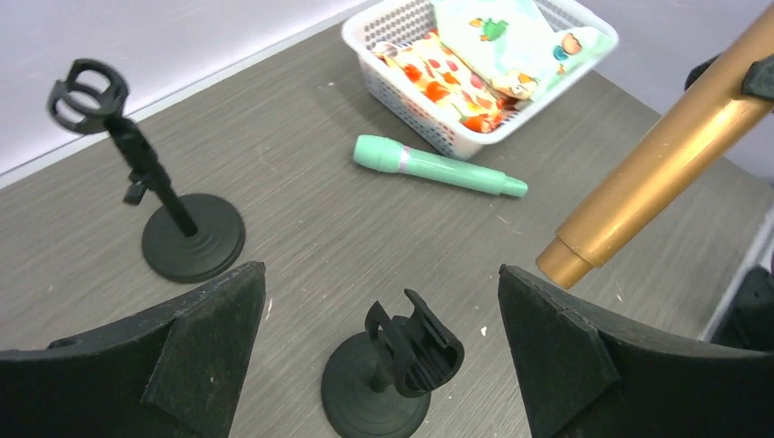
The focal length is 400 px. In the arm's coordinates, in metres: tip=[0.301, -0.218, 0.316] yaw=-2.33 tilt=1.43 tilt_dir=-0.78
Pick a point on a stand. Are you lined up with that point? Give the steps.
Stand: at (399, 360)
Where the gripper would land if lowered vertically: (367, 332)
Error right in the picture ≈ 0.016 m
Error up in the picture ≈ -0.020 m
Picture right, in the arm's axes = (cos(yaw), sin(yaw)) = (cos(-2.33), sin(-2.33)) = (-0.688, -0.725)
Picture up, in the arm's axes = (-sin(yaw), cos(yaw)) = (0.725, -0.688)
Move = error right · picture right + error up · picture up = 0.016 · (-0.688, -0.725) + (-0.020) · (0.725, -0.688) = (-0.026, 0.002) m
New position = tip + move = (0.301, -0.218) + (-0.026, 0.002) = (0.275, -0.216) m
Length of the move = √((-0.026)² + 0.002²) = 0.026 m
Lined up (within 0.02 m)? 0.026 ≥ 0.02, so no
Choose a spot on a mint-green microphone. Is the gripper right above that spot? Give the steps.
Mint-green microphone: at (388, 157)
Where the gripper would land if lowered vertically: (367, 332)
Error right in the picture ≈ 0.030 m
Error up in the picture ≈ 0.270 m
Picture right, in the arm's axes = (cos(yaw), sin(yaw)) = (cos(-2.33), sin(-2.33)) = (-0.688, -0.725)
Picture up, in the arm's axes = (-sin(yaw), cos(yaw)) = (0.725, -0.688)
Move = error right · picture right + error up · picture up = 0.030 · (-0.688, -0.725) + 0.270 · (0.725, -0.688) = (0.175, -0.208) m
New position = tip + move = (0.301, -0.218) + (0.175, -0.208) = (0.476, -0.426) m
Length of the move = √(0.175² + (-0.208)²) = 0.272 m
Lined up (within 0.02 m)? 0.272 ≥ 0.02, so no
